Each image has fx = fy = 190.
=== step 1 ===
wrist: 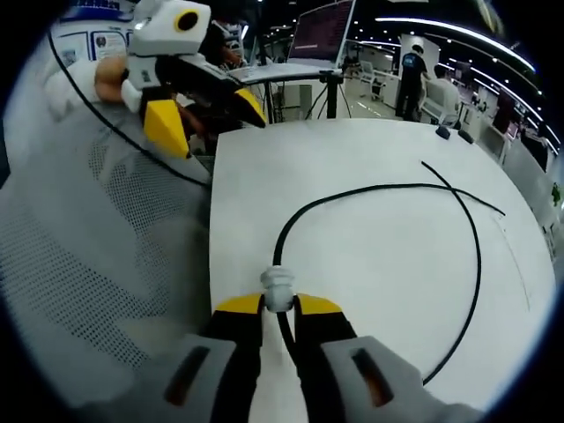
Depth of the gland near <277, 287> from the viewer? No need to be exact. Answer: 12 centimetres from the camera.
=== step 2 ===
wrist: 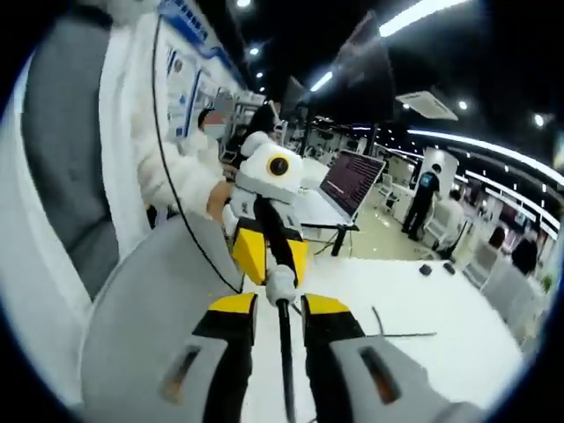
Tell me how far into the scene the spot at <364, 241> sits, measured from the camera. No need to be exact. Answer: I'd estimate 252 centimetres.
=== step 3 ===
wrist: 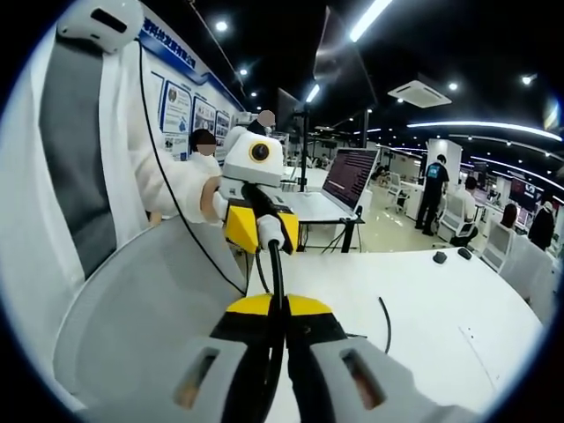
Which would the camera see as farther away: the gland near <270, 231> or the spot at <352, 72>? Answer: The spot at <352, 72>.
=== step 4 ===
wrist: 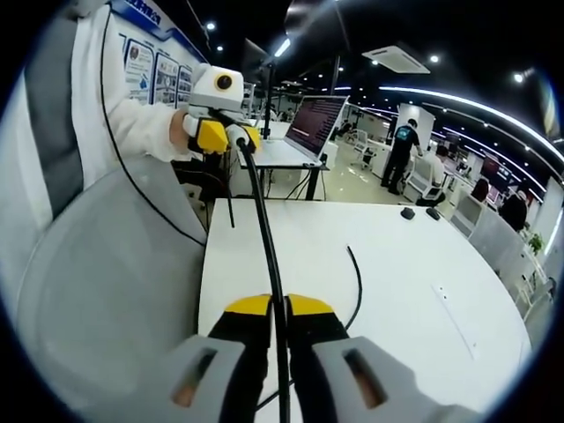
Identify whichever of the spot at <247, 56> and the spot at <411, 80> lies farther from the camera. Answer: Probably the spot at <411, 80>.
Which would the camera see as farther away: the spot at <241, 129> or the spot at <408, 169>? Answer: I'd go with the spot at <408, 169>.
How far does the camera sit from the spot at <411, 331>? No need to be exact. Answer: I'd say 25 centimetres.
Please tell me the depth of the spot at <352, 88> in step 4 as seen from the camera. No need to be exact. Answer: About 456 centimetres from the camera.
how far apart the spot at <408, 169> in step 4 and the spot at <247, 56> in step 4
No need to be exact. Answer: Close to 340 centimetres.
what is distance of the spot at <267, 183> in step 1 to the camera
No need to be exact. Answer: 30 centimetres or so.
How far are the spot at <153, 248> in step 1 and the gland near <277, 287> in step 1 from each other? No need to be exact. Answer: It's about 15 centimetres.
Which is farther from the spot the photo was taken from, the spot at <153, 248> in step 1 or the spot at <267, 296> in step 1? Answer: The spot at <153, 248> in step 1 is more distant.
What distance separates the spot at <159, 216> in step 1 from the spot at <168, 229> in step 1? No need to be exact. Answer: My estimate is 2 centimetres.
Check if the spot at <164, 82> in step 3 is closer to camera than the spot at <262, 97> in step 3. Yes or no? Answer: yes
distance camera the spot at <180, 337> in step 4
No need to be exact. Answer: 22 centimetres or so.
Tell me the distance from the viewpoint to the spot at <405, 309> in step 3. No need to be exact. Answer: Roughly 37 centimetres from the viewpoint.
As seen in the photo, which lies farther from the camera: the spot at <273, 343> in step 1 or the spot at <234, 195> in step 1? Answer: I think the spot at <234, 195> in step 1.
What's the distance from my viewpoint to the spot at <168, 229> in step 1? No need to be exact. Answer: 20 centimetres from the camera.
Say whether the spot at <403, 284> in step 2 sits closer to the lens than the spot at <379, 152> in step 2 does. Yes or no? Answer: yes
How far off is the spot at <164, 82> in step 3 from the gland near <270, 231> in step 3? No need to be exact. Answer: My estimate is 232 centimetres.
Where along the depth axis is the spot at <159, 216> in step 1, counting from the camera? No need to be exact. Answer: Depth: 20 centimetres.
